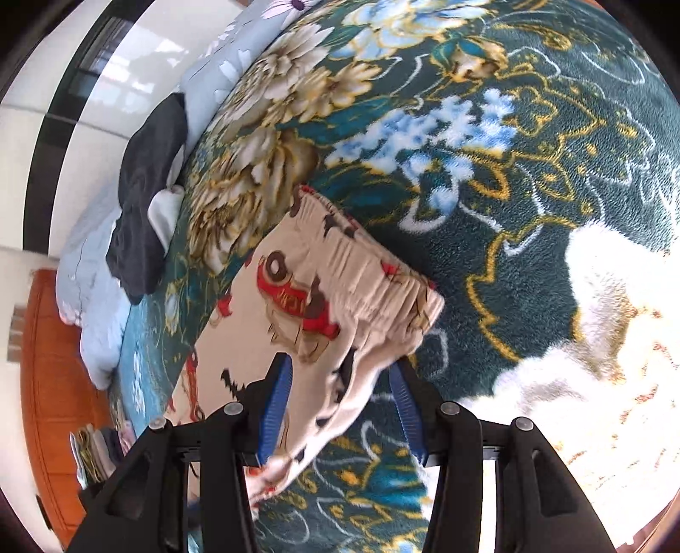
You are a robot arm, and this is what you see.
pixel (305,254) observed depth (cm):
15.5
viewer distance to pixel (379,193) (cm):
15.3
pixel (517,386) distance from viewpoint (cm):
9.6
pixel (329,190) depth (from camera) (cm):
17.6
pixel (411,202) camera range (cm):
13.9
